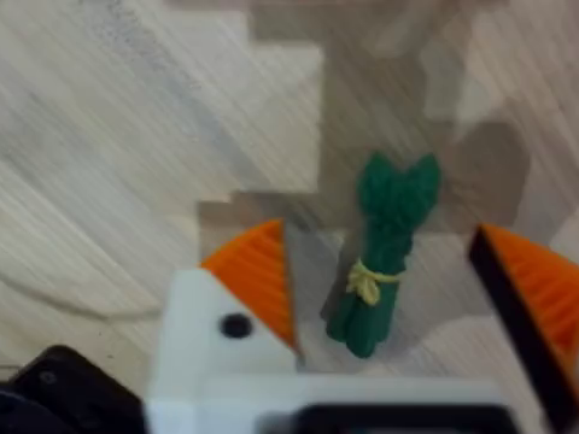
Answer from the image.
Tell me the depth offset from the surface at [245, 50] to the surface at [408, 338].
Seen from the camera, the surface at [408, 338] lies further off than the surface at [245, 50] by about 6.1 centimeters.

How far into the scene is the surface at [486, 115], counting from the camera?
The distance from the camera to the surface at [486, 115] is 19.3 centimeters.

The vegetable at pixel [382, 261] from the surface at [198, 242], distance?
Taking depth into account, the vegetable at pixel [382, 261] and the surface at [198, 242] are 8.8 centimeters apart.

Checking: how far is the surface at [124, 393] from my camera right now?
The distance from the camera to the surface at [124, 393] is 24.8 centimeters.

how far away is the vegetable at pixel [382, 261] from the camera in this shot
The estimated depth of the vegetable at pixel [382, 261] from the camera is 19.6 centimeters.

